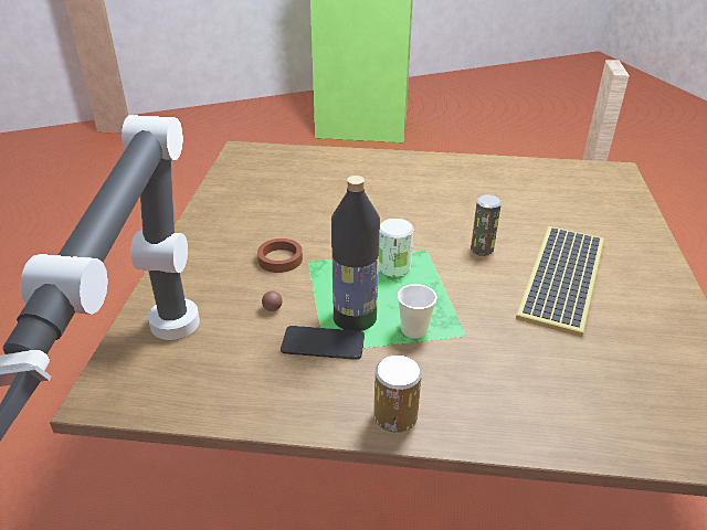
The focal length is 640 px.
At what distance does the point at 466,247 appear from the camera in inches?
58.78

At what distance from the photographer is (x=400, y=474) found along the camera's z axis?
5.655 feet

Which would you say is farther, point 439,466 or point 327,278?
point 327,278

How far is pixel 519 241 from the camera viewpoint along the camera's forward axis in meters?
1.516

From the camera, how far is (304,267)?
1.428 meters

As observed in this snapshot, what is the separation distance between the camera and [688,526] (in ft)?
5.261

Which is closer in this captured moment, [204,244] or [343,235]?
[343,235]

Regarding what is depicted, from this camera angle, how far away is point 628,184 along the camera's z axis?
5.706 ft

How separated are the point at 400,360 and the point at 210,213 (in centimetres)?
77.3

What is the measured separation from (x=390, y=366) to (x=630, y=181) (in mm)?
1078

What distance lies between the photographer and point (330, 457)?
104.3cm

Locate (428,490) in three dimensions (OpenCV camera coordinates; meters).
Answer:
(0.195, 0.591, 1.683)

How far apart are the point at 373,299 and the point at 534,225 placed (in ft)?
1.803

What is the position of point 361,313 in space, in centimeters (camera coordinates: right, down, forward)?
(1.6, 9.2, 123.1)

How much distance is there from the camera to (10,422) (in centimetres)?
69.3

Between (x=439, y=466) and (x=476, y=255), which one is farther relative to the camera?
(x=476, y=255)

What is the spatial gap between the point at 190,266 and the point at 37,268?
0.625 meters
